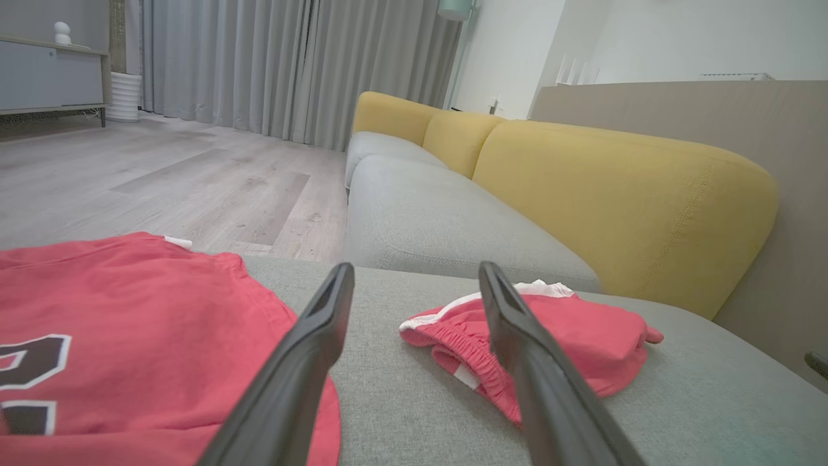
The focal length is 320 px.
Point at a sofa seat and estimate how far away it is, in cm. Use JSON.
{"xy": [429, 225], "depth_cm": 68.3}
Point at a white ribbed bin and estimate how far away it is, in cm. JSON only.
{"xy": [121, 112], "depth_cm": 229.7}
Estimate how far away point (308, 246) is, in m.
1.223
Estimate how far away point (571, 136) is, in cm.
101.9
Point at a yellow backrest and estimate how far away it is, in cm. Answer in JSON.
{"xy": [656, 204], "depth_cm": 68.2}
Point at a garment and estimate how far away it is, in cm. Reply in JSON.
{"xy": [145, 324], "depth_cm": 18.0}
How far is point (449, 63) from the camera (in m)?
3.309
